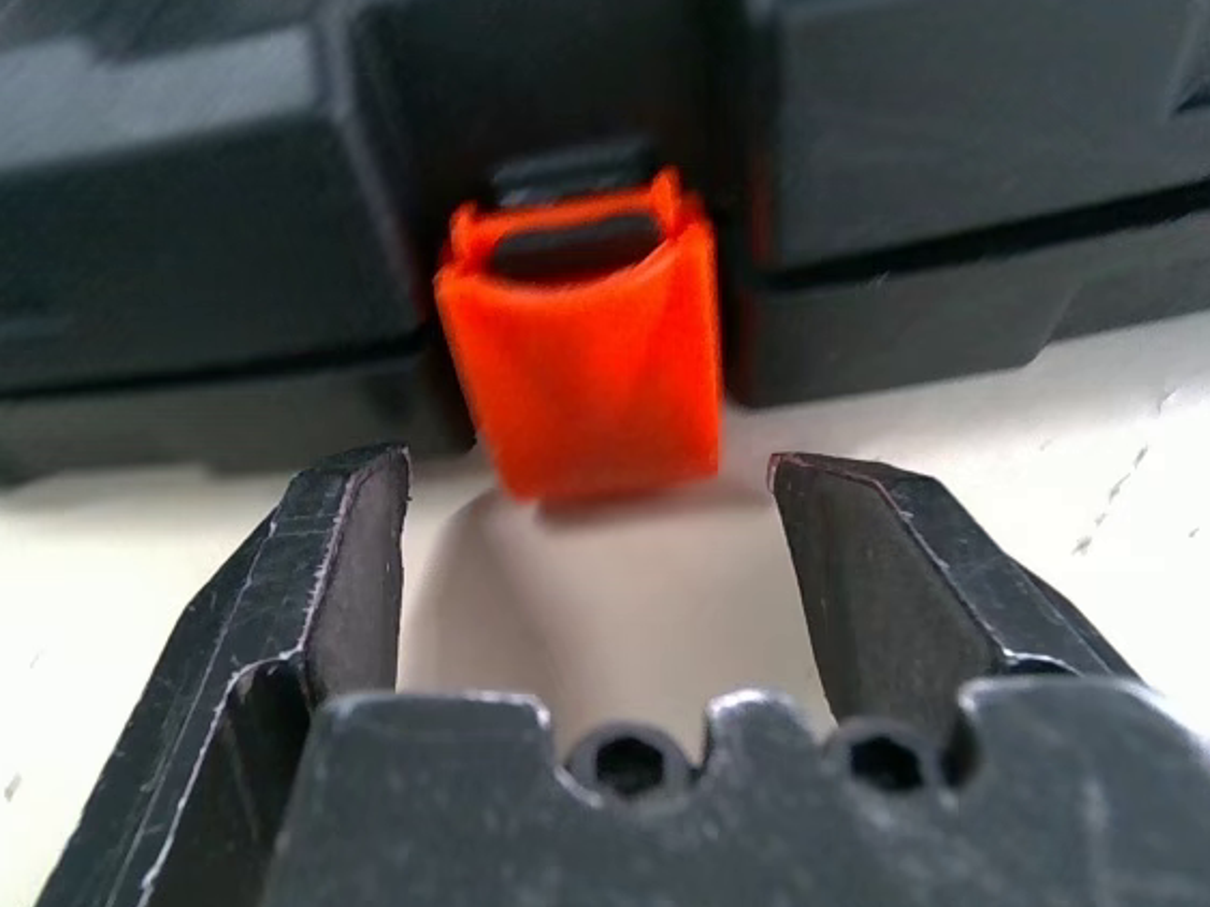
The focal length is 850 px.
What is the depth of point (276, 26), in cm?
7.6
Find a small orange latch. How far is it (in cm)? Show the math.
Location: (587, 344)
Endpoints: (456, 365), (718, 320)
Apparent size = sqrt((718 - 456)**2 + (365 - 320)**2) = 266 px
Real size ~ 2.7 cm
Distance = focal length * real size / apparent size = 850 * 2.7 / 266 = 8.6 cm
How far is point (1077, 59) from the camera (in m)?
0.073
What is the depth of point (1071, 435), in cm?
10.5
